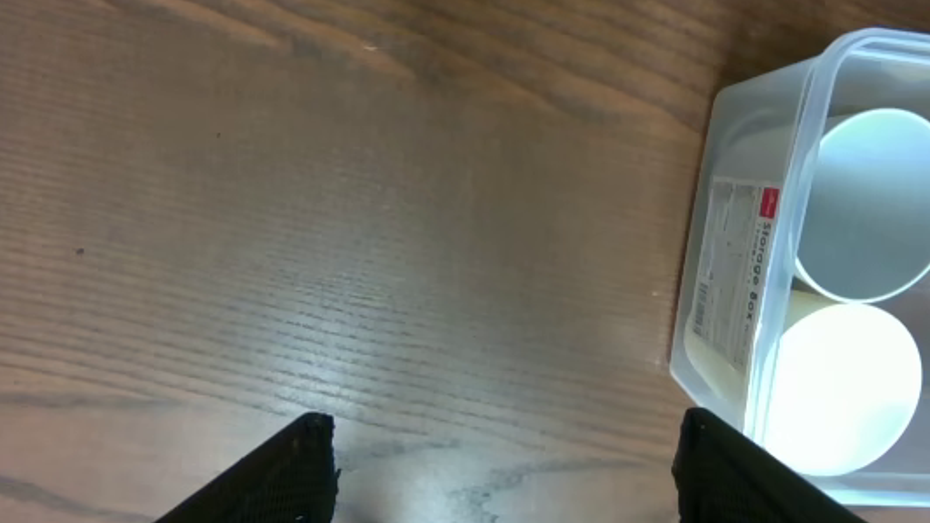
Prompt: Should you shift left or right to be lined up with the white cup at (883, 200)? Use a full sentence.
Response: The white cup at (883, 200) is positioned to the gripper's right.

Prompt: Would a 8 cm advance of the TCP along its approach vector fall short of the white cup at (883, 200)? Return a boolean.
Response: true

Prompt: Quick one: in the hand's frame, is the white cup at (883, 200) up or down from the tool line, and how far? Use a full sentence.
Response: The TCP, moving up or down in the gripper frame to center on the white cup at (883, 200), needs to go 2.1 cm down.

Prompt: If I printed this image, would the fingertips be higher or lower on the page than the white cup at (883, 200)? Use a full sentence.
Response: The fingertips are lower in the image.

